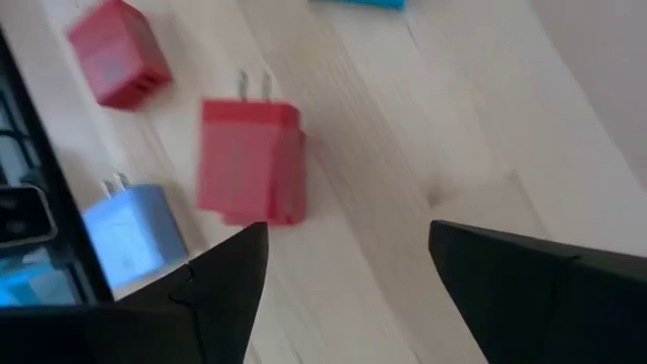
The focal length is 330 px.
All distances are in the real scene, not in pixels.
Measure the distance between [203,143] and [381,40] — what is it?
11.7 cm

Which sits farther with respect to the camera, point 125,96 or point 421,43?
point 125,96

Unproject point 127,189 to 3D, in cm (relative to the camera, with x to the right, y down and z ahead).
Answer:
(-12.3, 0.6, 20.6)

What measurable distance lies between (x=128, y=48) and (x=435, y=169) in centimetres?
20.2

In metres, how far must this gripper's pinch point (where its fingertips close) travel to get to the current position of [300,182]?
0.090

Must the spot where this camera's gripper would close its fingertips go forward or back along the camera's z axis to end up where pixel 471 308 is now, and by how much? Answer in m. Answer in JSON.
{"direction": "back", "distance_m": 0.025}

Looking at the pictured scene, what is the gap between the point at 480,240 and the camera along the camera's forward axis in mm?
81

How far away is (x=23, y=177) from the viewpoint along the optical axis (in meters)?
0.250

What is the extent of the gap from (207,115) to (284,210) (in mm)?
60

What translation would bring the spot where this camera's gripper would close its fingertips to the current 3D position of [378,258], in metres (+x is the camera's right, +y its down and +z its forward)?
(0.023, 0.028, 0.086)

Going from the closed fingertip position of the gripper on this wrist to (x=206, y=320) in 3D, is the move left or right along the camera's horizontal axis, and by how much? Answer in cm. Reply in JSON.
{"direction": "left", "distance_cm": 3.3}

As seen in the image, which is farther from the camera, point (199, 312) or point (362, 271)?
point (362, 271)

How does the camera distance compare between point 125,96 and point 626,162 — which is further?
point 125,96

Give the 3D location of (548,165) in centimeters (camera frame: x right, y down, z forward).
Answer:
(11.9, -0.8, 17.2)

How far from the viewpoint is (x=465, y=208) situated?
18.3cm

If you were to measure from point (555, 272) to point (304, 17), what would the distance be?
19.4 cm

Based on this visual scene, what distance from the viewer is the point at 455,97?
0.601 ft

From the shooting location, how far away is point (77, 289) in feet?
0.818

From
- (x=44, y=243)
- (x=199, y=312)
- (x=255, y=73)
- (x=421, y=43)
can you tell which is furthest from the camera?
(x=44, y=243)

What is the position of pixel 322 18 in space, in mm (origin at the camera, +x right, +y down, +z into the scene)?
(0, -100, 201)

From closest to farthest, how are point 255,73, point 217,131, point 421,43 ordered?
1. point 217,131
2. point 421,43
3. point 255,73

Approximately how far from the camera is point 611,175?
165 millimetres

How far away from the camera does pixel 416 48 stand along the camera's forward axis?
188 mm

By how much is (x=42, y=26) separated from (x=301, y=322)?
0.985ft

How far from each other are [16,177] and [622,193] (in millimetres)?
393

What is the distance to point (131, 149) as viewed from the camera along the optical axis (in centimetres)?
23.8

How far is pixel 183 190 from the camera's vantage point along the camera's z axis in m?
0.228
